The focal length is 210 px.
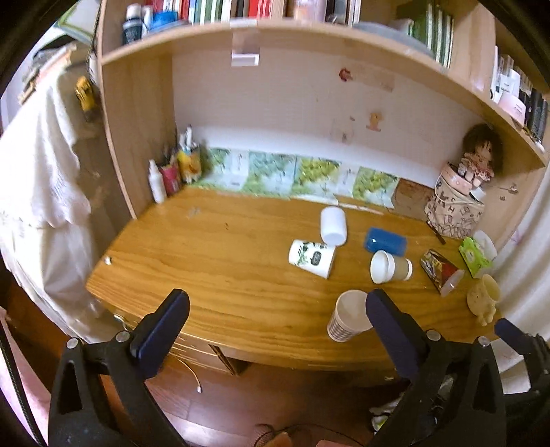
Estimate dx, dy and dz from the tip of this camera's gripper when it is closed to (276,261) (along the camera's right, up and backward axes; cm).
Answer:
(0.3, -3.2, -31.7)

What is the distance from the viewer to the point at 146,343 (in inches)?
2.55

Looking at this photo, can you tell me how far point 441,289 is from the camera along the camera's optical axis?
0.37m

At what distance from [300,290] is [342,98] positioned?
0.52 metres

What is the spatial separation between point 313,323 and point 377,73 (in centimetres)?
64.0

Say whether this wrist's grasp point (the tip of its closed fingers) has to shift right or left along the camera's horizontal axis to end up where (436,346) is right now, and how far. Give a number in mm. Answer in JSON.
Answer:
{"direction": "right", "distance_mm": 65}

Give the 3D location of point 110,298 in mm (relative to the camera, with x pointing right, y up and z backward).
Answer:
(-347, -144, -327)

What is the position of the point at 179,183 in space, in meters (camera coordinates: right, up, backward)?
(-0.303, 0.147, -0.613)

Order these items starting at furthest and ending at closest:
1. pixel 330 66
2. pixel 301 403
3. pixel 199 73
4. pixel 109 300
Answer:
1. pixel 301 403
2. pixel 199 73
3. pixel 330 66
4. pixel 109 300

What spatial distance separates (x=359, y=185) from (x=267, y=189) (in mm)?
310

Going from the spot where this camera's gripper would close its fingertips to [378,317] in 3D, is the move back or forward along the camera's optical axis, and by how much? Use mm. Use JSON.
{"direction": "back", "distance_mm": 39}

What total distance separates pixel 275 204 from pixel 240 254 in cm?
20.6

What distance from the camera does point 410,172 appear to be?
0.59m

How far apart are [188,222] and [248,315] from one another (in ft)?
0.97

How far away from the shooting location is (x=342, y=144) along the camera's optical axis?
1.917ft

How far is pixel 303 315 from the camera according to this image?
359 millimetres

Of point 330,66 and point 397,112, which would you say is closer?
point 330,66

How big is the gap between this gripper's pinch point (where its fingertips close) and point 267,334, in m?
0.24

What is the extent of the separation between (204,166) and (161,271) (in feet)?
1.43

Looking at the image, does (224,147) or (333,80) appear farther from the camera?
(224,147)

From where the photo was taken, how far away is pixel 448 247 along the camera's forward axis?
0.52 m

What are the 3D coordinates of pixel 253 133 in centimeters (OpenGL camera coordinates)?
(-6.8, 29.7, -60.4)

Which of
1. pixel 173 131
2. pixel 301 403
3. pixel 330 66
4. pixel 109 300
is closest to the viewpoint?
pixel 109 300

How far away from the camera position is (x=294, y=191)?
0.66 metres

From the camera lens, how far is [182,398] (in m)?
0.69

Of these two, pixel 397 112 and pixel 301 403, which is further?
pixel 301 403

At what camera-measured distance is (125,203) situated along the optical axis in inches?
18.83
